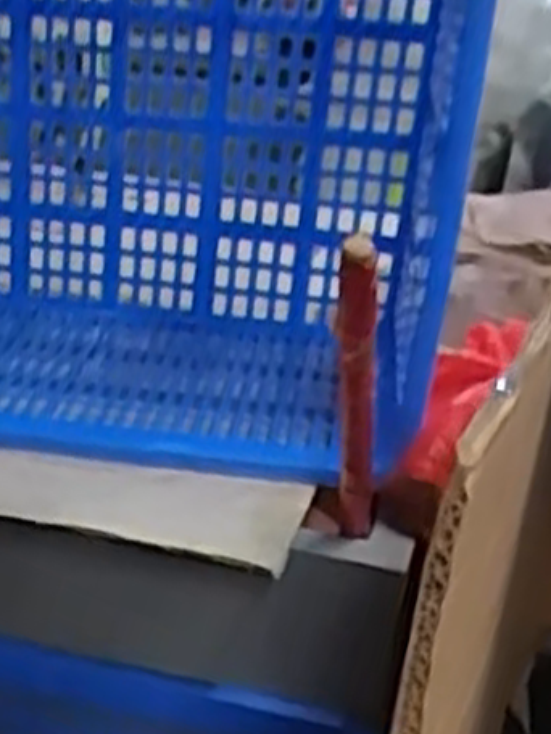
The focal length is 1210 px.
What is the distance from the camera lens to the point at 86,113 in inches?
45.93

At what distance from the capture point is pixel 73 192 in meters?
1.185

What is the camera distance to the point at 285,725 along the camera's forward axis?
888 millimetres

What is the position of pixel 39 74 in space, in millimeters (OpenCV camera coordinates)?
(-223, -273, 1165)

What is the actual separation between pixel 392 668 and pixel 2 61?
0.675 m

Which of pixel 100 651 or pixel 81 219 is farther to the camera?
pixel 81 219

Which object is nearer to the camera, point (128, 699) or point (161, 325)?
point (128, 699)

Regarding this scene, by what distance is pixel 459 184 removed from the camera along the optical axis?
37.32 inches

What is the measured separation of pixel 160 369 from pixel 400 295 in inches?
8.97

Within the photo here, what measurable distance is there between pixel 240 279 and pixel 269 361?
0.102 meters

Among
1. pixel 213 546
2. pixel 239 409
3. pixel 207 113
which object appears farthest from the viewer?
pixel 207 113

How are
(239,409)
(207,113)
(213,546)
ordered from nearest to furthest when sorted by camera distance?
(213,546)
(239,409)
(207,113)

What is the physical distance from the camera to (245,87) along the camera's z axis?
3.732 ft

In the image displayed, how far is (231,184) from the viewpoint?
3.946 feet

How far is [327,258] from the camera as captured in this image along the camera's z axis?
3.861 feet

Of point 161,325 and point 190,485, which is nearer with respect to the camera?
point 190,485

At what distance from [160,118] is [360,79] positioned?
0.183m

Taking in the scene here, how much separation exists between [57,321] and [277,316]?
0.215 m

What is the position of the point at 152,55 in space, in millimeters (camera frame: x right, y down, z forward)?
(-114, -282, 1146)

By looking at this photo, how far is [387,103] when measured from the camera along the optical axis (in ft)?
3.764

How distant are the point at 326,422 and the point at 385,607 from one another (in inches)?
7.64

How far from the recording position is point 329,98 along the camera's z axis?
114.2 cm

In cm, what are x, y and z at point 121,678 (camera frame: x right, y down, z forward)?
(-12.0, 24.5, 92.9)
